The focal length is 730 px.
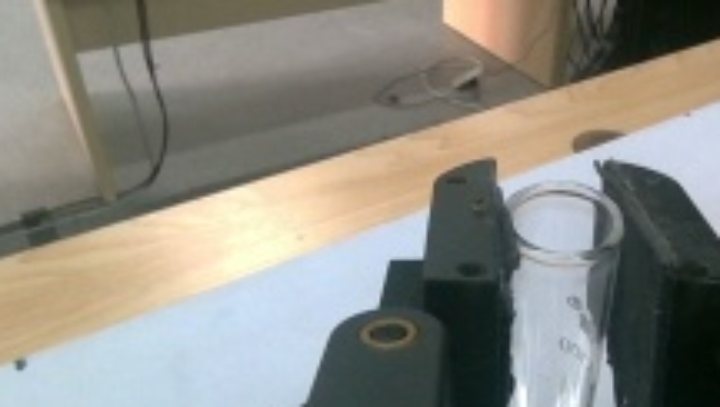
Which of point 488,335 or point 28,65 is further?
point 28,65

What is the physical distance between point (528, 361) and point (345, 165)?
1.211 feet

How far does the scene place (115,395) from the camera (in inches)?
11.54

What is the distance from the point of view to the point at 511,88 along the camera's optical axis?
1.940 m

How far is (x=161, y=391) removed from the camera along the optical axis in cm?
29.2

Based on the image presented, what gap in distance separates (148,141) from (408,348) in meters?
1.806

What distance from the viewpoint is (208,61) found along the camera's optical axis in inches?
86.18

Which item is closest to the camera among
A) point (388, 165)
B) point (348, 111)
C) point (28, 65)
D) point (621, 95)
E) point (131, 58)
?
point (388, 165)

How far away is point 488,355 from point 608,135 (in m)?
0.424

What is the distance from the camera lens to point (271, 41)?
7.489 feet

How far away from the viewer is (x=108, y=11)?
1405 millimetres

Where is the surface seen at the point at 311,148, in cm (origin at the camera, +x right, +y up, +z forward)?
(-10.7, 12.9, 175.2)

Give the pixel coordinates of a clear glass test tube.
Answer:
(561, 298)

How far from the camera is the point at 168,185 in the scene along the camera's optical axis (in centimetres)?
165.6

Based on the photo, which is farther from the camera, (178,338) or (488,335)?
(178,338)

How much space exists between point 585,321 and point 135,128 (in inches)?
73.35

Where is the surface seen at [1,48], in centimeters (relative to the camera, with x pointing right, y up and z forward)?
(-104.0, 45.6, 232.3)

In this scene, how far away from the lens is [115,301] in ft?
1.196
